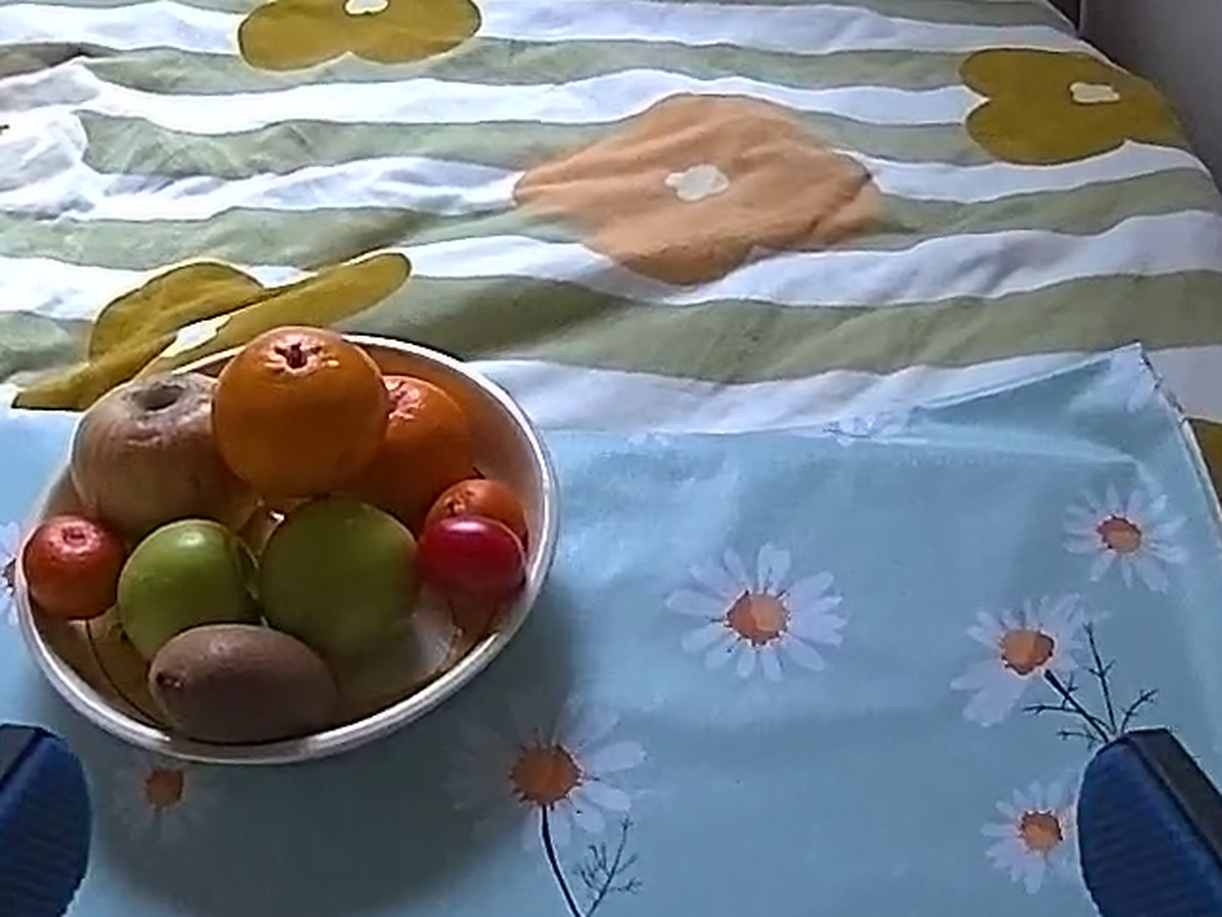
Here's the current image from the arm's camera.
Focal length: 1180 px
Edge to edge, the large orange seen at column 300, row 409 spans 2.3 inches.
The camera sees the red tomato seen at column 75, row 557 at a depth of 14.9 inches.
